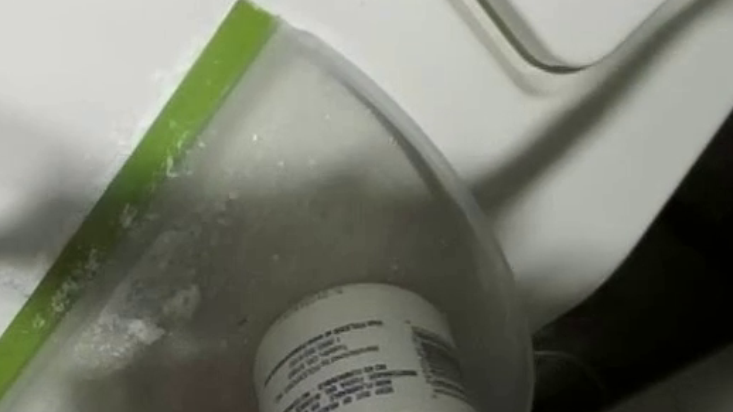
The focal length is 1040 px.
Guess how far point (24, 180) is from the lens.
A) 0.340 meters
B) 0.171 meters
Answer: A
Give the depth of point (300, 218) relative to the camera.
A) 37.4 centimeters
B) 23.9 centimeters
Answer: A
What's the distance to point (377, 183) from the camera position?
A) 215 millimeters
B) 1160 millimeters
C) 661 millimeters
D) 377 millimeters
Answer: D
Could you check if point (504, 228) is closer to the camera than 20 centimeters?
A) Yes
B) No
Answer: B
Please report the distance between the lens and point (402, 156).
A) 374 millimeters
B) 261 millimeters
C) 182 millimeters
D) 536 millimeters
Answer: A
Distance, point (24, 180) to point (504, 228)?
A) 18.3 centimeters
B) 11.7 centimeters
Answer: A
